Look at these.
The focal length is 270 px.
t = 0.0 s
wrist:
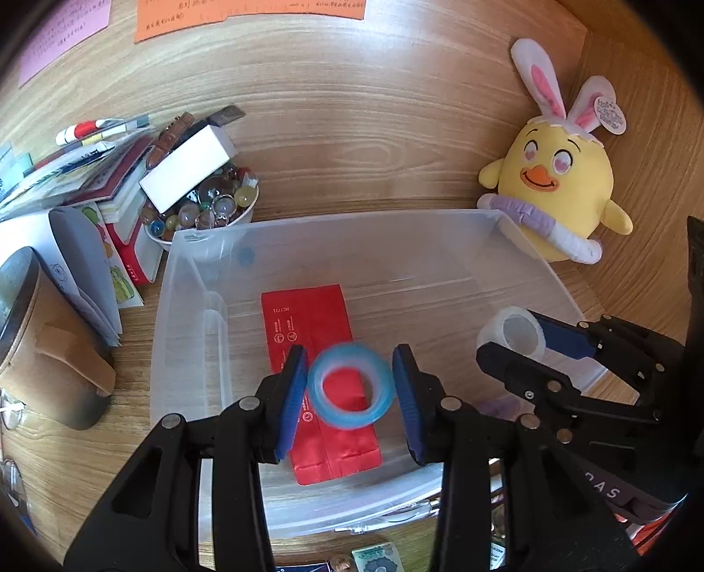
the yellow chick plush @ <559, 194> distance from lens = 20.7 centimetres
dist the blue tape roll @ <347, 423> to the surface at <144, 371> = 16.3 centimetres
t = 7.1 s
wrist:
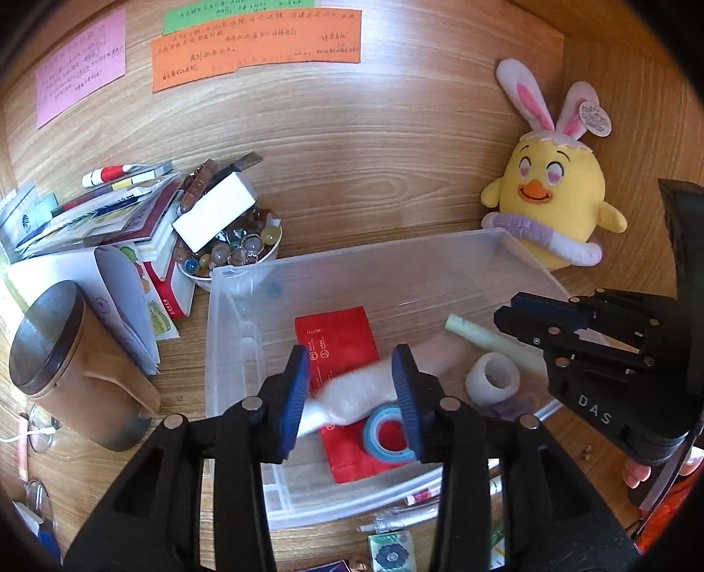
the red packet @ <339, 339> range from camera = 19.5 centimetres
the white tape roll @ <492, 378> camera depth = 17.8 centimetres
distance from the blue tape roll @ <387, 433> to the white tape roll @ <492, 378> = 9.0 centimetres
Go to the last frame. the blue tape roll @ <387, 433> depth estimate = 15.4 centimetres
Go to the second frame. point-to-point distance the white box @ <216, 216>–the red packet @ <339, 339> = 14.3 centimetres
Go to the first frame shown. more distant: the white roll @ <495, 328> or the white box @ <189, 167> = The white box
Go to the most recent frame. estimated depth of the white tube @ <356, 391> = 16.1 centimetres
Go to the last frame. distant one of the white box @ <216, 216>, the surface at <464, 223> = The surface at <464, 223>
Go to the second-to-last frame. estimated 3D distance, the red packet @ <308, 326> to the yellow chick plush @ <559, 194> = 27.2 centimetres
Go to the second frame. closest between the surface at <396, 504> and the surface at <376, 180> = The surface at <396, 504>
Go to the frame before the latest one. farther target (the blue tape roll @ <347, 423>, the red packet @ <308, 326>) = The red packet
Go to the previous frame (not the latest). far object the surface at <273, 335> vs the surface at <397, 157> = The surface at <397, 157>
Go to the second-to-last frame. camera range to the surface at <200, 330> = 15.5 centimetres
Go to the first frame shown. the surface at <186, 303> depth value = 13.7 centimetres
